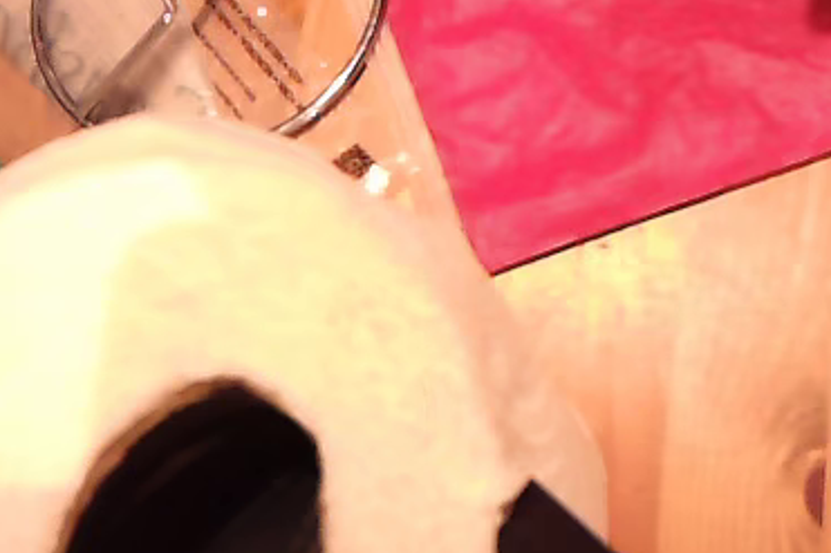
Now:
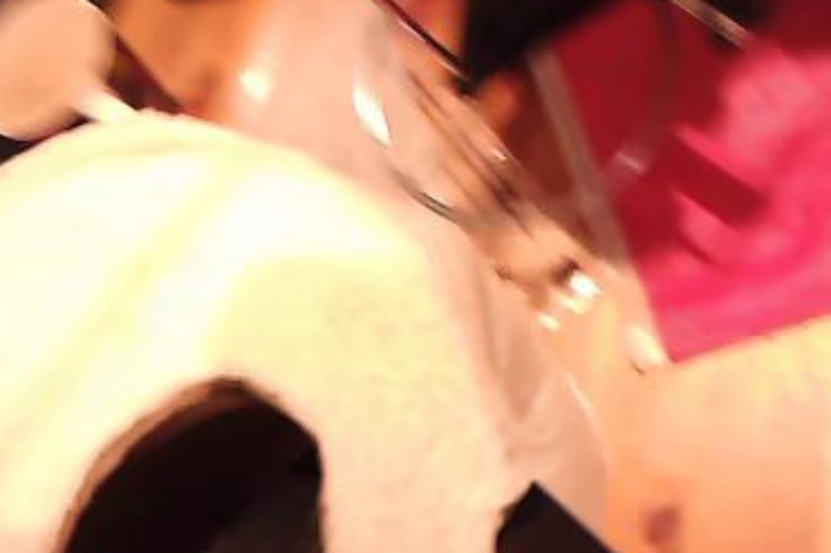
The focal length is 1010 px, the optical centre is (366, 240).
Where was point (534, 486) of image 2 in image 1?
on the gripper
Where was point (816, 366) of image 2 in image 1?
[655, 275]
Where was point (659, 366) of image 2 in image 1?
[469, 280]
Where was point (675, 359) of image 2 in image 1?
[489, 270]
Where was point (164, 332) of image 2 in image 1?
moved
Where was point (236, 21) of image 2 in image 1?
out of view
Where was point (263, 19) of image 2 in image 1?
out of view
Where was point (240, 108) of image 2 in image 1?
out of view
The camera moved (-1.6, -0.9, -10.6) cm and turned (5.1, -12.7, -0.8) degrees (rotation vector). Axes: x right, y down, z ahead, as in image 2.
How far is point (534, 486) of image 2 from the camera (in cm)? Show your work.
In image 1: it moves with the camera, so can't triangulate
Estimated depth ~ 11.7 cm
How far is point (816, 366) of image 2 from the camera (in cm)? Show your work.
In image 1: (655, 275)
Lens distortion: small
Corrected for the turn = (655, 275) rotated by (-5.1, 12.7, 0.8) degrees = (921, 380)
Parallax in x = 921 - 816 = 105 px
Pixels from centre = 921 - 366 = 555 px
Depth = (focal length * move right - pixels from centre * move ahead) / parallax = (1010 * (-1.6) - 555 * (-10.6)) / 105 = (-1616 - (-5883)) / 105 = 4267 / 105 = 40.6 cm
